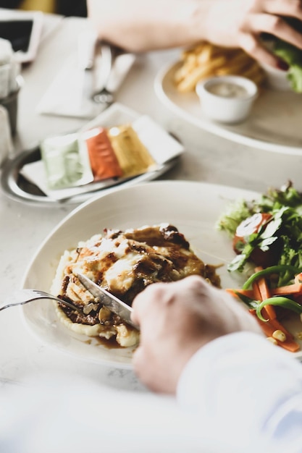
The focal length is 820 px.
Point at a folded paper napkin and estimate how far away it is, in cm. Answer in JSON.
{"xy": [76, 89], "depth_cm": 120.7}
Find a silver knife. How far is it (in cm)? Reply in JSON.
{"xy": [108, 299], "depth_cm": 85.0}
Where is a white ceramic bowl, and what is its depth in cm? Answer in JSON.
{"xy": [227, 98], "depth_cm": 112.7}
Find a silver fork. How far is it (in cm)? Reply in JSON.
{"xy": [106, 77], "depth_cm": 121.9}
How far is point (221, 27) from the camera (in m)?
1.19
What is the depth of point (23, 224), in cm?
98.4
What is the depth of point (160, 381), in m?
0.71
